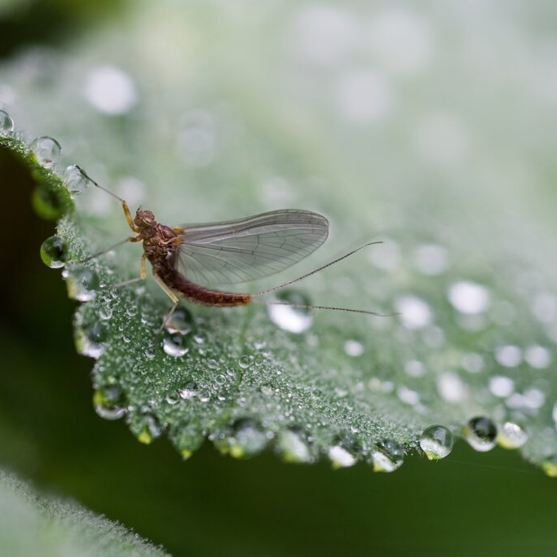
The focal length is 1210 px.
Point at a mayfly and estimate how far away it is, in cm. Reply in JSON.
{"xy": [226, 254], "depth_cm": 6.4}
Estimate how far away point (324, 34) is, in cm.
8.5
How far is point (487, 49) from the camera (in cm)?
8.4
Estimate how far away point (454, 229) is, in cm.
7.4
